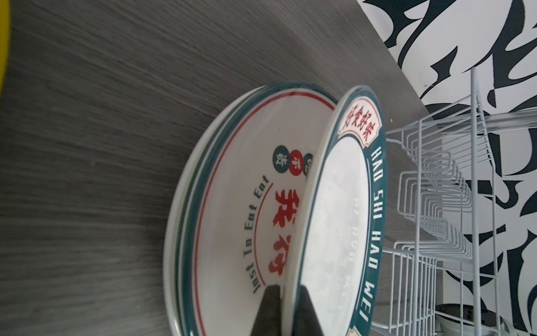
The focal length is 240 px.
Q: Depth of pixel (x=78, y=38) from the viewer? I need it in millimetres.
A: 112 mm
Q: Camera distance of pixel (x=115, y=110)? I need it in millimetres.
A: 121 mm
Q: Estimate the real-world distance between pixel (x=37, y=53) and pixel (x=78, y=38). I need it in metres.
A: 0.017 m
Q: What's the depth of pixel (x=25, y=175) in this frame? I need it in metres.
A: 0.100 m
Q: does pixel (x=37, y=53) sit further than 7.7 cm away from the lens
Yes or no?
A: Yes
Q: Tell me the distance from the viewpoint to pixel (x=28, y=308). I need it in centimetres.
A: 10.0 cm
